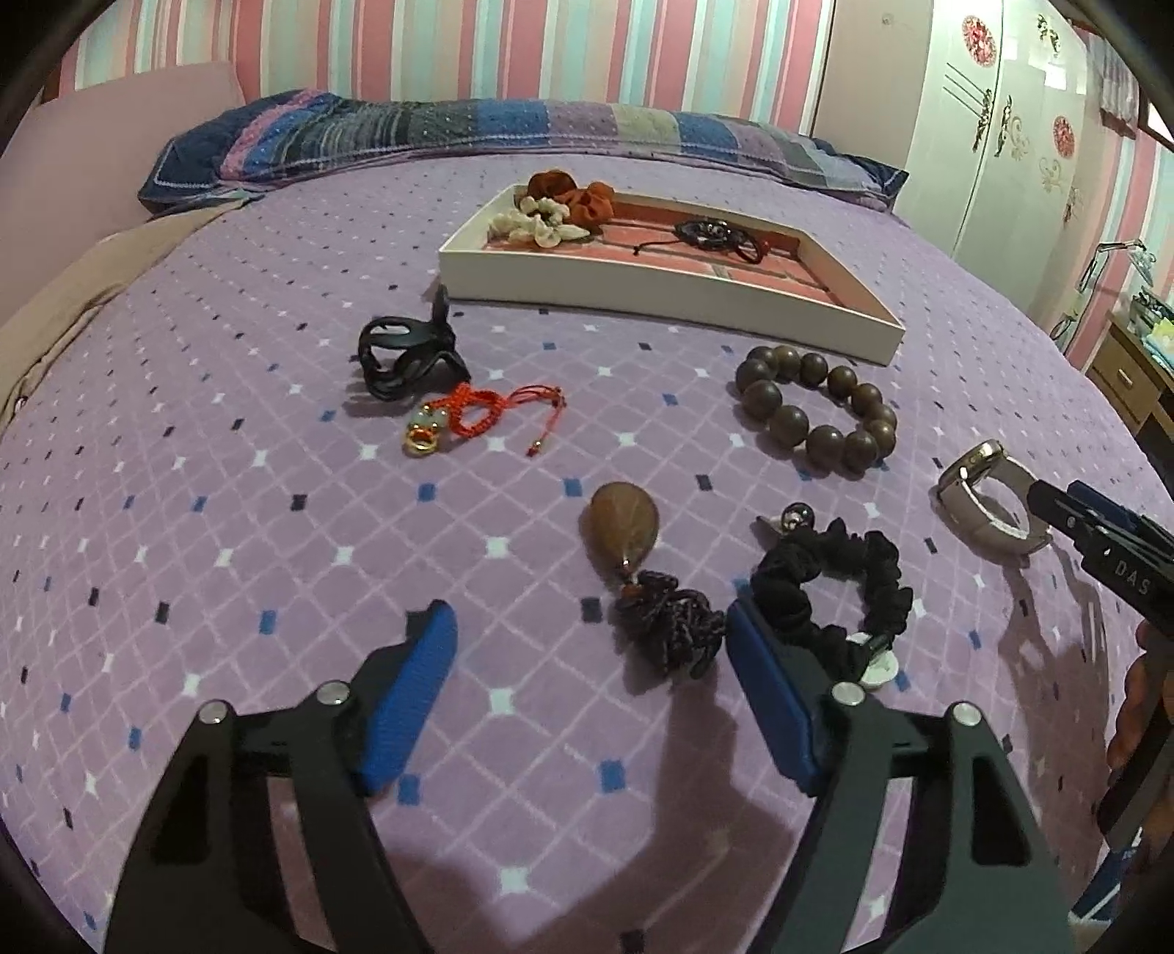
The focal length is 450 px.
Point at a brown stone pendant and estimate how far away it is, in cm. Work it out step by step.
Pixel: (621, 514)
Opposite edges: (592, 495), (650, 550)
Span in pixels = sqrt((650 - 592)**2 + (550 - 495)**2) = 80 px
True span ~ 2.7 cm
Distance = focal length * true span / span in pixels = 450 * 2.7 / 80 = 15.2 cm
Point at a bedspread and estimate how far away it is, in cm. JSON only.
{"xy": [218, 518], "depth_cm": 13.7}
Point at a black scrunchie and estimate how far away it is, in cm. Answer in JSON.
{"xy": [805, 551], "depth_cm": 14.2}
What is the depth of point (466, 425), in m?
0.183
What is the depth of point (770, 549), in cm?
15.8
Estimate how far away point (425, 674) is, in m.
0.090
